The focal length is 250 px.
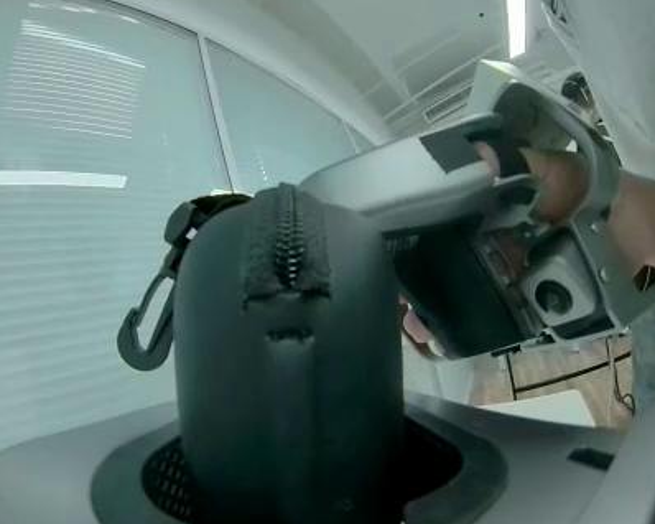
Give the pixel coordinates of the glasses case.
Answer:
(290, 348)

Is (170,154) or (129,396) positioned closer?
(129,396)

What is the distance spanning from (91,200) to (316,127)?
4.022ft

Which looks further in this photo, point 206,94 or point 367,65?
point 367,65

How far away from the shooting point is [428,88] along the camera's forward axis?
2982 millimetres

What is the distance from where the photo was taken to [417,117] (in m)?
3.453

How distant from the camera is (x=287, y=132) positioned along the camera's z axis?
103.8 centimetres

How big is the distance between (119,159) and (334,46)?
2685mm

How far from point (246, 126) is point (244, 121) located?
25 millimetres

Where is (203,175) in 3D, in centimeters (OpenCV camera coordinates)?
(-32.7, -23.5, 59.7)

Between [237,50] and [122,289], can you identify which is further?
[237,50]

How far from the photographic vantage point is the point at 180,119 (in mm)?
589

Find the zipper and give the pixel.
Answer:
(280, 243)

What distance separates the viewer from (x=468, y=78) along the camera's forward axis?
2.839 metres

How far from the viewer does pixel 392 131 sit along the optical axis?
3616 millimetres

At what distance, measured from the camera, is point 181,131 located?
58.3 centimetres

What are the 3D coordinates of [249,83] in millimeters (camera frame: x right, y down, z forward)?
(-331, -801, 941)

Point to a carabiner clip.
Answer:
(153, 317)

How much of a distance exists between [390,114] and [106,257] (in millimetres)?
4020

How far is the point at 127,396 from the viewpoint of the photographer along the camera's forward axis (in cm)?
30.6
